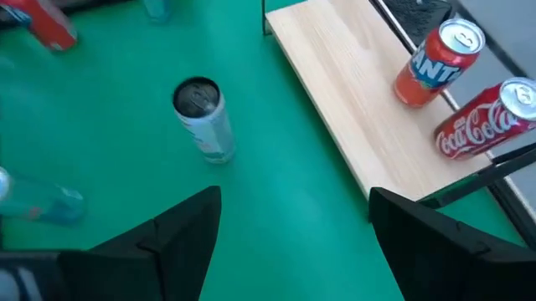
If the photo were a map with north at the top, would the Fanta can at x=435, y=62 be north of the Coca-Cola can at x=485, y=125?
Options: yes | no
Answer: yes
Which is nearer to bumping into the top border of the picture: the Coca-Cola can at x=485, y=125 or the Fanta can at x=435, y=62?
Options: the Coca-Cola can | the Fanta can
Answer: the Fanta can
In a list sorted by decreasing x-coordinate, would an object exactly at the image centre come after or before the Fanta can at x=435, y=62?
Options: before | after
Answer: after
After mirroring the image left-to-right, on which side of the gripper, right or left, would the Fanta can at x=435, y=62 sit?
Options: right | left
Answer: left
